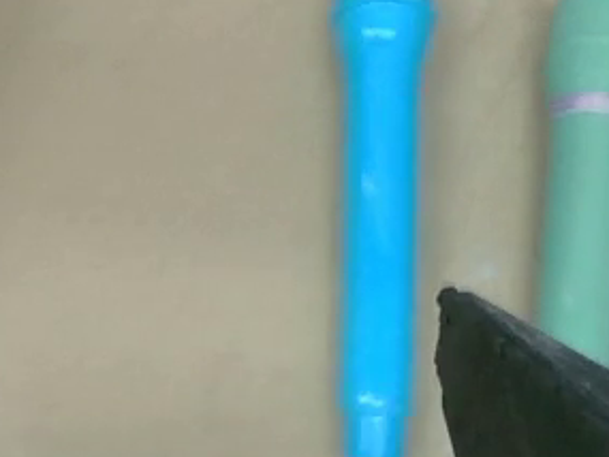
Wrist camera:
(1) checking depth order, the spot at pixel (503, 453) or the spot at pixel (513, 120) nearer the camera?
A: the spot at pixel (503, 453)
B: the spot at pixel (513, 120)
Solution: A: the spot at pixel (503, 453)
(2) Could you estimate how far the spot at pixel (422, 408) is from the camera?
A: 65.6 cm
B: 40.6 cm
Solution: B: 40.6 cm
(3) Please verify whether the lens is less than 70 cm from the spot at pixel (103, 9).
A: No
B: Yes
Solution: B: Yes
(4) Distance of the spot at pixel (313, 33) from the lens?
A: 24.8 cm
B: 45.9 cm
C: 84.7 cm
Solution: B: 45.9 cm
